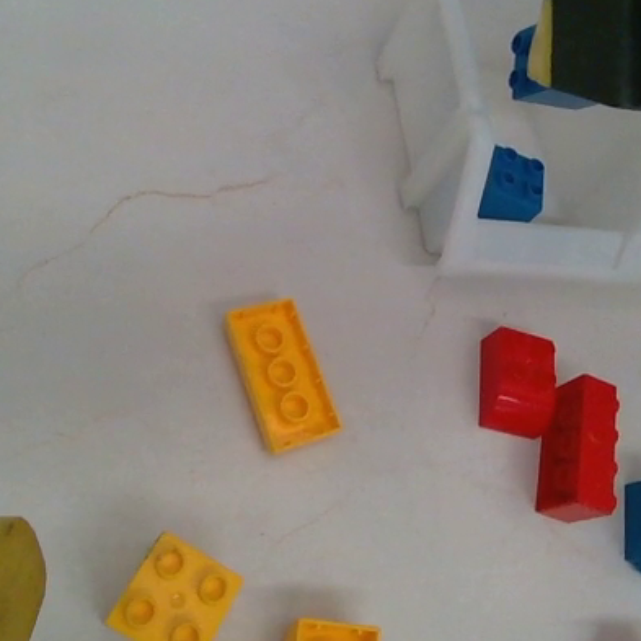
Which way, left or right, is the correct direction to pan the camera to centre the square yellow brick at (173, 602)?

left

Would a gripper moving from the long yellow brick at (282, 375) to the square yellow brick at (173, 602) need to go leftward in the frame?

yes

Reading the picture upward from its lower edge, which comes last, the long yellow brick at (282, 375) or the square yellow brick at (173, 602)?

the long yellow brick

